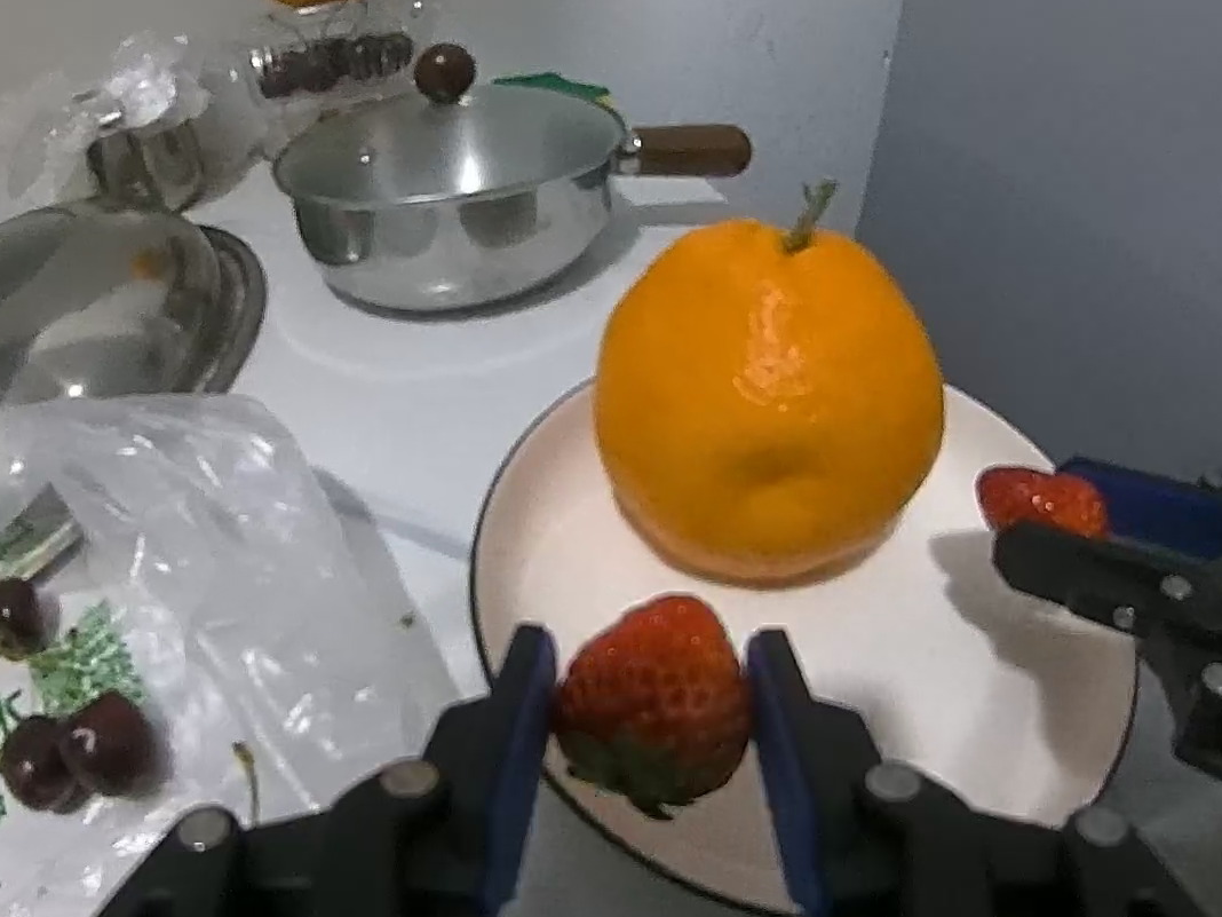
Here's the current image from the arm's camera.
Prompt: Find the true width of the large orange at (767, 398). Tell me briefly.
Response: Just about 85 mm.

Prompt: From where this photo was taken, how far away is the strawberry at (652, 708)? Tell me briefly.
Response: Around 100 mm.

Prompt: Ignore everything else; how wide is the strawberry at (652, 708)? Tell me briefly.
Response: About 32 mm across.

Prompt: distance the small pot at (455, 202) and the white plate at (1008, 697)
Tell me briefly.
Response: 250 mm

